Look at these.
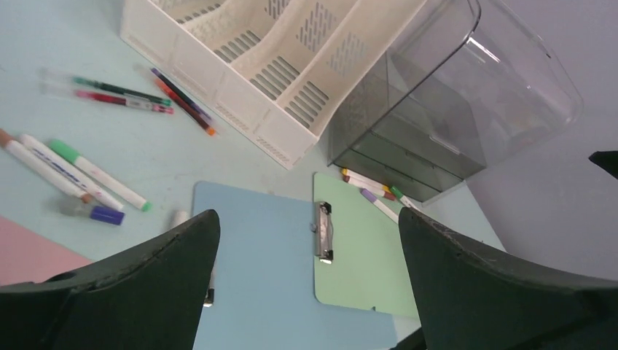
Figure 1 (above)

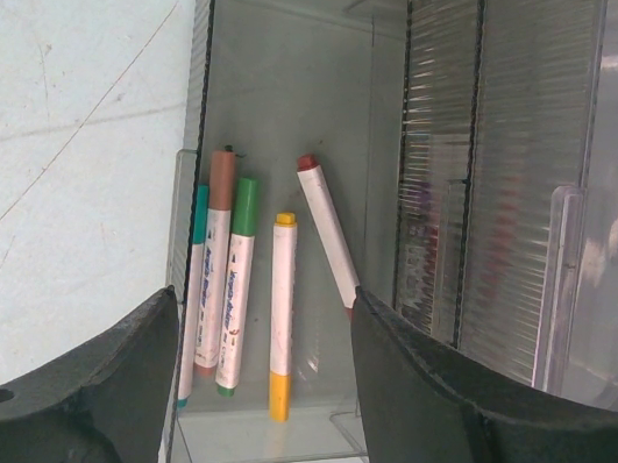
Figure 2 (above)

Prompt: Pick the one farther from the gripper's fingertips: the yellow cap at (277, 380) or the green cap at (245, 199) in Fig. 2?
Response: the yellow cap

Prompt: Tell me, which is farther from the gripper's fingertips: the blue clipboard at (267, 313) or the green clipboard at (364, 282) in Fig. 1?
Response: the green clipboard

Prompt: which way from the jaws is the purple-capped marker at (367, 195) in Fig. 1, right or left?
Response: right

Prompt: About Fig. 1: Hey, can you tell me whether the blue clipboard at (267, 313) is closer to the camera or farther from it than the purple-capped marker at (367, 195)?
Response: closer

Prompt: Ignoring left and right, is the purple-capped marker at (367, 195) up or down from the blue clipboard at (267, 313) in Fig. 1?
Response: up

